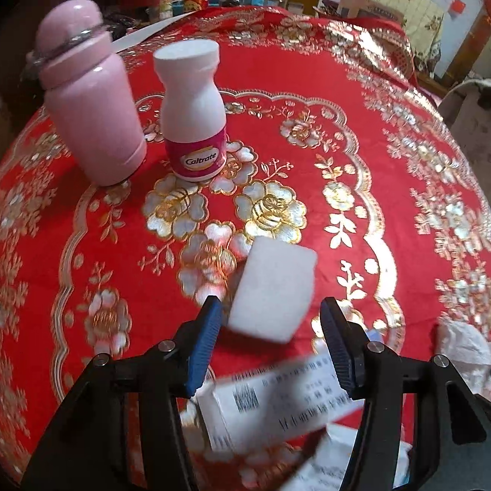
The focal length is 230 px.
Prompt: the white block, width
Use cm. Digits only.
Response: 4.1

Prompt: What depth would a depth sensor at the camera report for the pink flask (cm)? Digits only.
Response: 12.4

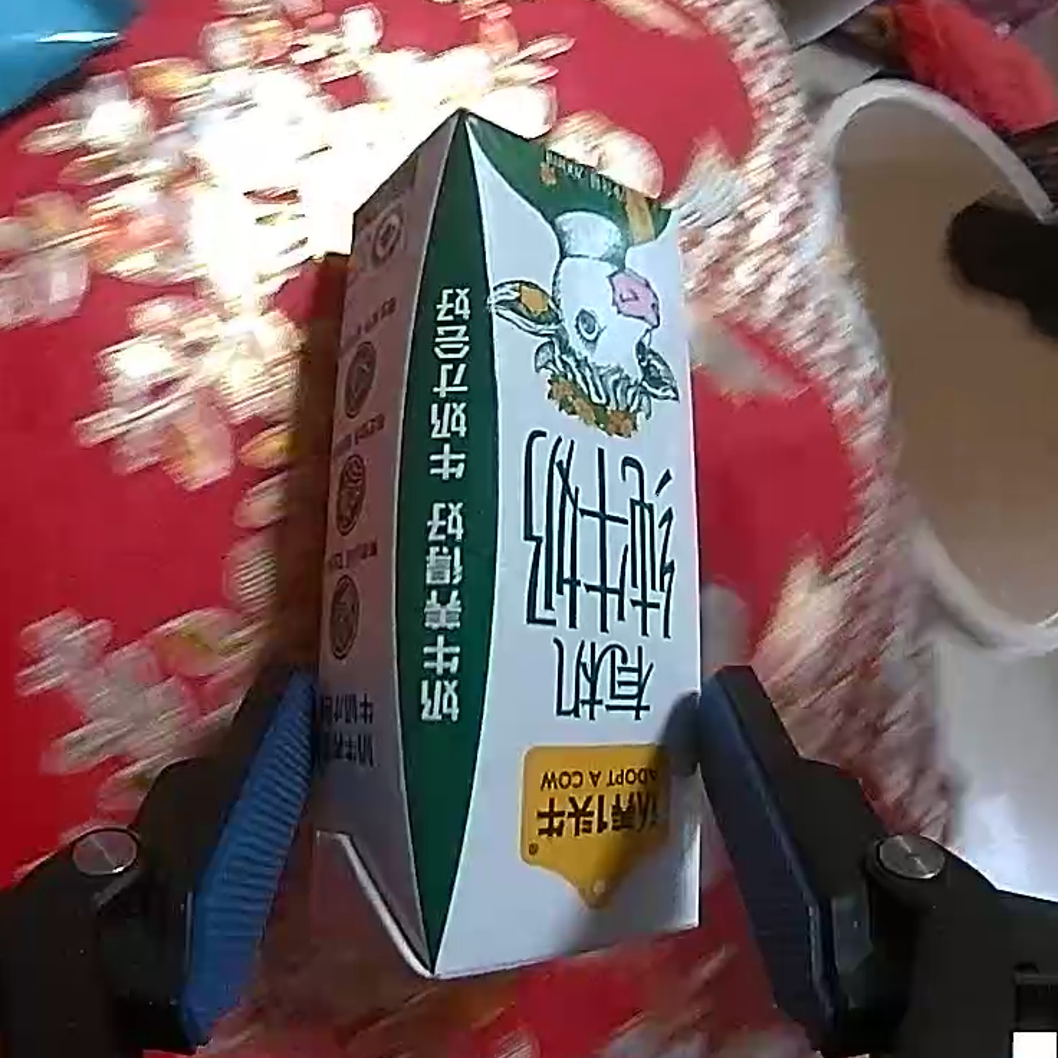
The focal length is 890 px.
Prompt: the carton at (513,564), width
Use cm. Digits only.
Response: 5.2

Prompt: What depth would a depth sensor at the camera report for the carton at (513,564) (cm)? Digits only.
Response: 10.7

